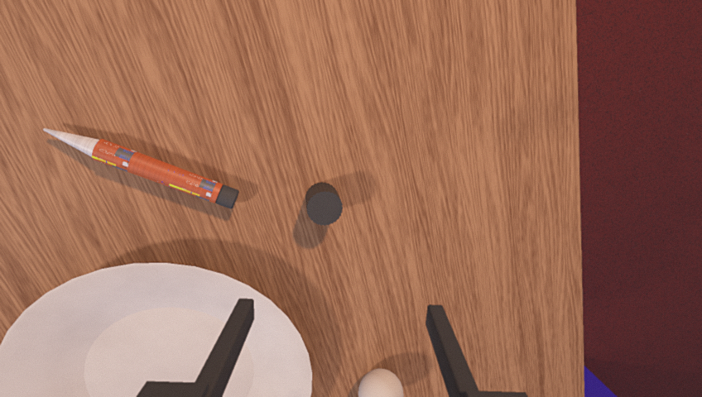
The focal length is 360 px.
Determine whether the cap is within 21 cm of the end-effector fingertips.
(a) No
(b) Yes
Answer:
(b)
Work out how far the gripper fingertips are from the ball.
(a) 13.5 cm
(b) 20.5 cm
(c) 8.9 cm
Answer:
(b)
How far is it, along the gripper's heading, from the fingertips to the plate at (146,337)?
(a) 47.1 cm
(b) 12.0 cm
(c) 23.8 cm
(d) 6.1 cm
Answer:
(b)
